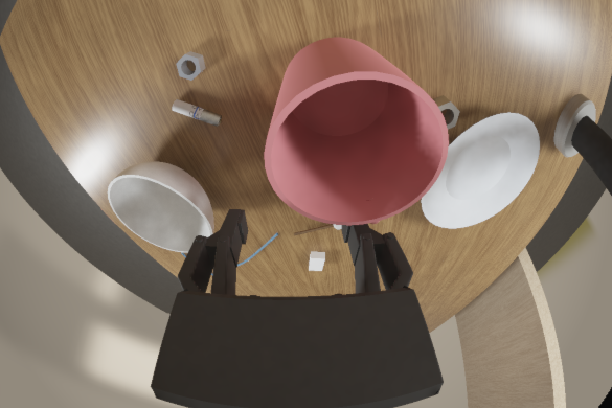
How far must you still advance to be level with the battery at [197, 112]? Roughly 6.0 cm ahead of the tips.
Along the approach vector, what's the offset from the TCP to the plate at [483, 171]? Still 5.9 cm.
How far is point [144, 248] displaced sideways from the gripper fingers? From here, 28.6 cm to the left.
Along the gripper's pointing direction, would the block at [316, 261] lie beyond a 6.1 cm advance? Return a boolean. true
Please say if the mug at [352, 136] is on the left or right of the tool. My answer: right.
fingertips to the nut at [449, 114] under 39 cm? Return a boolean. true
